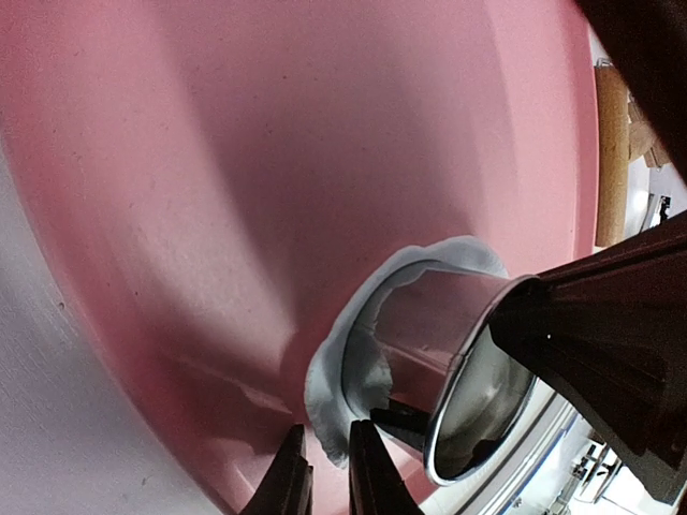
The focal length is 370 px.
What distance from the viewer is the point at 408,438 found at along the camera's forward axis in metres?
0.082

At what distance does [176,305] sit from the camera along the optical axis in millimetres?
69

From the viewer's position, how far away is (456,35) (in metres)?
0.097

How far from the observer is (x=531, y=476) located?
0.255m

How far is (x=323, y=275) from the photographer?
0.291ft

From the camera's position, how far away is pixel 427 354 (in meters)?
0.081

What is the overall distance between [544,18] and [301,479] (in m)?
0.196

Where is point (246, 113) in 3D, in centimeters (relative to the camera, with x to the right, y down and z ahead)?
(-1.8, -2.8, 6.9)

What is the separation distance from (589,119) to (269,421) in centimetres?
20.3

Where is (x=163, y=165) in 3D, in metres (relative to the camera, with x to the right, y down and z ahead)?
(-0.032, -0.016, 0.062)

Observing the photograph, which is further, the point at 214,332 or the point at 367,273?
the point at 367,273

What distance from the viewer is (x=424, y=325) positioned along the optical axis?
0.085 m

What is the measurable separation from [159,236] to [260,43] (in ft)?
0.145

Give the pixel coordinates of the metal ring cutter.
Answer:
[451,343]

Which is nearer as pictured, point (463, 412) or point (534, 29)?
point (463, 412)

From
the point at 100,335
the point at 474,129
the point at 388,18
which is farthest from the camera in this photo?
the point at 474,129

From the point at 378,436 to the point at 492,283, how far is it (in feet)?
0.158

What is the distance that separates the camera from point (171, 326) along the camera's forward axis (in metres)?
0.070
